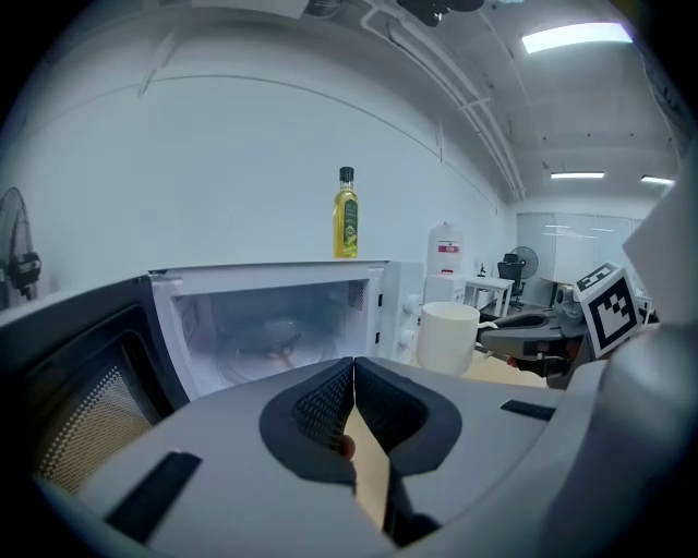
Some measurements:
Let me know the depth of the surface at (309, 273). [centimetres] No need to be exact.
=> Looks like 21 cm.
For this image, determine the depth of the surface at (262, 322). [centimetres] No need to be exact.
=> Close to 43 cm.
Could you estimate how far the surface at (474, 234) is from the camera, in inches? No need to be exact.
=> Roughly 81 in.
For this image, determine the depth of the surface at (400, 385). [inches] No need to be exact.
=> Roughly 3 in.
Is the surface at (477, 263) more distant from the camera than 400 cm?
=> no
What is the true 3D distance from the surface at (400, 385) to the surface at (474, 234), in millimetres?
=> Close to 2780 mm.
